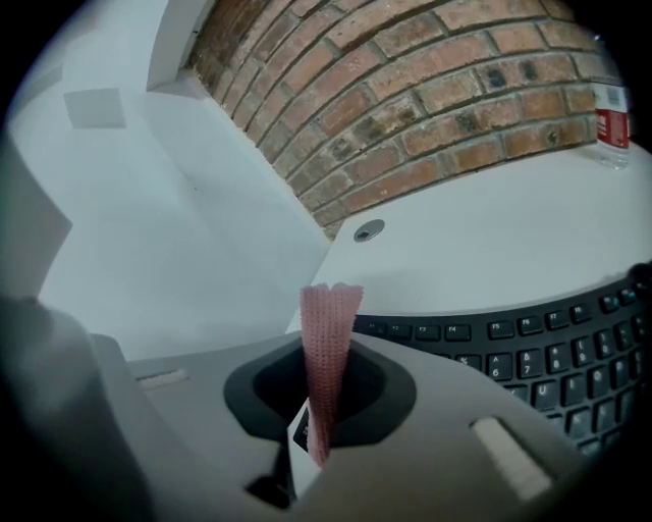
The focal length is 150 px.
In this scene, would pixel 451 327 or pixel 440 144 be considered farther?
pixel 440 144

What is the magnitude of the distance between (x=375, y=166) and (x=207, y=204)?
0.37 metres

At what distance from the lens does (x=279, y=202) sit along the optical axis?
1.312 feet

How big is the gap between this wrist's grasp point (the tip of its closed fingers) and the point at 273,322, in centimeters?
29.5

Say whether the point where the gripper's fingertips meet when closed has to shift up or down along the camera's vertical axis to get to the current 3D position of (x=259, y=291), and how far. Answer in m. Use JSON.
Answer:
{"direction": "down", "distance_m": 0.026}

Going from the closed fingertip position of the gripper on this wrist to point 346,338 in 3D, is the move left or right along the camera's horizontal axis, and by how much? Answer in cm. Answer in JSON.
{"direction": "right", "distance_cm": 1.8}

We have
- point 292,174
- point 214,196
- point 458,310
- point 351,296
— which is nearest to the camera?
point 351,296

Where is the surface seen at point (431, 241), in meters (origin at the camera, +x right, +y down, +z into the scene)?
(0.139, -0.022, 0.179)

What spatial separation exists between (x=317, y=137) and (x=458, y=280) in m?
0.36

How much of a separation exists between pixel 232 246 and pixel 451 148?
481 millimetres

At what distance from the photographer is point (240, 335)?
0.30m

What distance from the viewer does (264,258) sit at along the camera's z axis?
358mm

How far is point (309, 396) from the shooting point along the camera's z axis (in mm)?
79

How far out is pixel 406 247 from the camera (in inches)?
7.96

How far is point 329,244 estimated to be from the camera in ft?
1.67

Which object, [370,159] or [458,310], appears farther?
[370,159]

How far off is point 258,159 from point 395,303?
460mm

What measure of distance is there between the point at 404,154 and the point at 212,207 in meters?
0.41

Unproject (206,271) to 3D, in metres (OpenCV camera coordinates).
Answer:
(-0.251, 0.029, 0.274)

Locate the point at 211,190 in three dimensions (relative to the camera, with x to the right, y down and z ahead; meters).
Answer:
(-0.257, -0.152, 0.283)

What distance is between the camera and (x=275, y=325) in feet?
1.16

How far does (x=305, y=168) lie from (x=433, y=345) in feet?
1.33

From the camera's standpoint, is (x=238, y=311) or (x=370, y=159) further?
(x=238, y=311)

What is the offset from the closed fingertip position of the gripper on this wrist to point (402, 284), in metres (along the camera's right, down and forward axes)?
(0.096, -0.021, 0.060)

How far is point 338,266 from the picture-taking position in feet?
0.90

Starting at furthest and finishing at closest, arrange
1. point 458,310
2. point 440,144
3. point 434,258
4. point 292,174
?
point 292,174 → point 440,144 → point 434,258 → point 458,310

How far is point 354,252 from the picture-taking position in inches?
10.86
